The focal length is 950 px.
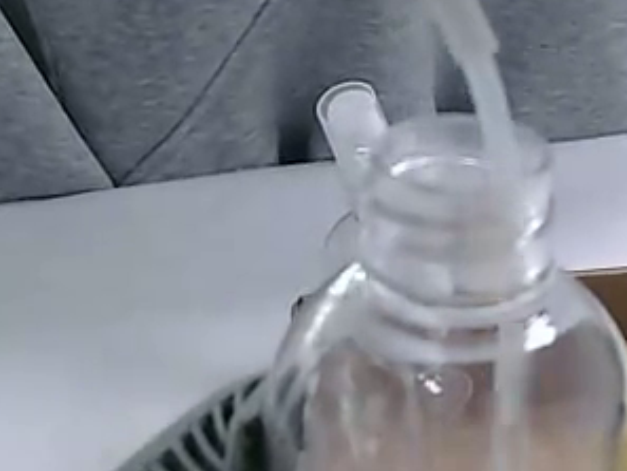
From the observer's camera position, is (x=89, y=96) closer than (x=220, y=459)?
No

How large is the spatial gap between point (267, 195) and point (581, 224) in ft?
0.533

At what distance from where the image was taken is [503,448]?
0.094 m

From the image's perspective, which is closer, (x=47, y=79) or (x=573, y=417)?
(x=573, y=417)

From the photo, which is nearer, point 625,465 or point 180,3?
point 625,465

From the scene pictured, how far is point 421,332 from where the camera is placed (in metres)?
0.092

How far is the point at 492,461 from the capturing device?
9.4cm

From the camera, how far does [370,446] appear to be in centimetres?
9.7

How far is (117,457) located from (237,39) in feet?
0.720

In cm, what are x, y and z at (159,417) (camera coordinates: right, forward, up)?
(-5.8, 37.4, -6.9)

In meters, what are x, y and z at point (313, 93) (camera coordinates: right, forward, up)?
(0.000, 0.506, 0.075)

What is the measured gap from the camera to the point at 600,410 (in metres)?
0.094

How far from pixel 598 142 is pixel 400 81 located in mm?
124

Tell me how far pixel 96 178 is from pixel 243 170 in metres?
0.077

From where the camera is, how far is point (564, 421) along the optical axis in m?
0.093

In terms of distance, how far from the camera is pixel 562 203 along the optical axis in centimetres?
47.9

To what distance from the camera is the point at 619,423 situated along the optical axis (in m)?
0.095

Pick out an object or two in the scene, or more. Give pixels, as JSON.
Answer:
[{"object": "clear bottle", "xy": [448, 421]}]
